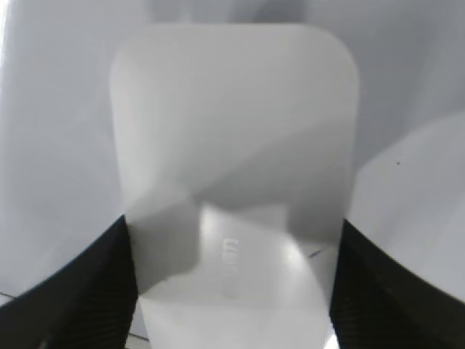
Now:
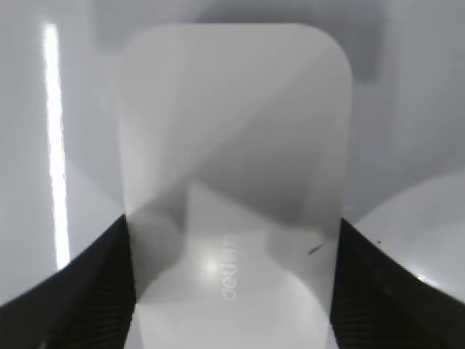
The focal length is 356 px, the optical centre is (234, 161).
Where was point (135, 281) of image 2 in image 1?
on the gripper
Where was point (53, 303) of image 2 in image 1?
on the gripper
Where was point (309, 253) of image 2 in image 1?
moved
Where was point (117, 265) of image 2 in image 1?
on the gripper
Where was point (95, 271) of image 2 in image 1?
on the gripper
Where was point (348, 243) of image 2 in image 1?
on the gripper
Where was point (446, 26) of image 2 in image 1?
out of view
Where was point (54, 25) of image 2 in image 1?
out of view
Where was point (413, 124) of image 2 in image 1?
out of view
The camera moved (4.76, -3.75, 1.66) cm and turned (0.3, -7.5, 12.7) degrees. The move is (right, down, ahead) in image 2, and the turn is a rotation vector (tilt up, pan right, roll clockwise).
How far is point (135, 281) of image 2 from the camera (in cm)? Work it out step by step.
Match in image 1: it moves with the camera, so can't triangulate
Estimated depth ≈ 10.5 cm
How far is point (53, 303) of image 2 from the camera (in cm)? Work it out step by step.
Match in image 1: it moves with the camera, so can't triangulate
Estimated depth ≈ 7.1 cm
